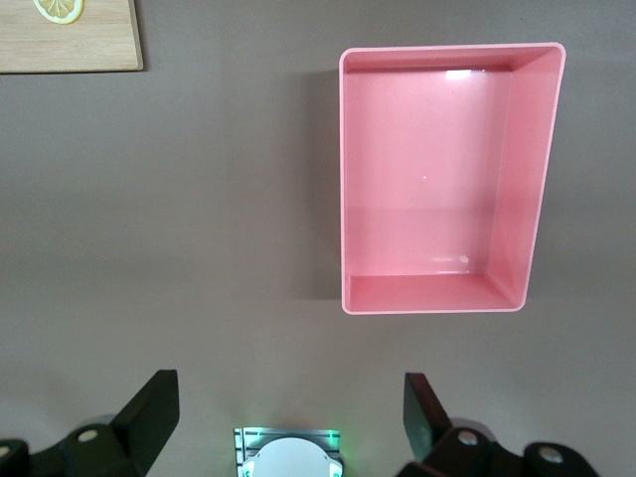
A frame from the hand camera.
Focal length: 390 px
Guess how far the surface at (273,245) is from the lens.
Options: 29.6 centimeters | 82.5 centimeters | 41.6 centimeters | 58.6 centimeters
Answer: 58.6 centimeters
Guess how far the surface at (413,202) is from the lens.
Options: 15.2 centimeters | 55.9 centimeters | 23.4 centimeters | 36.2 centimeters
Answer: 55.9 centimeters
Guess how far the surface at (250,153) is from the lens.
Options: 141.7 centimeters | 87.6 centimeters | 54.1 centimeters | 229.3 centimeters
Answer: 54.1 centimeters
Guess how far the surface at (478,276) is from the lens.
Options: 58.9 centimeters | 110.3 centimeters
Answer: 58.9 centimeters
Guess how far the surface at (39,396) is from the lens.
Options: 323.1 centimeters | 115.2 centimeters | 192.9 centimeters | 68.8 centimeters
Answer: 68.8 centimeters
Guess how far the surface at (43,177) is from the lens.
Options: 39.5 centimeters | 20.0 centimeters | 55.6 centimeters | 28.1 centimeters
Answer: 55.6 centimeters
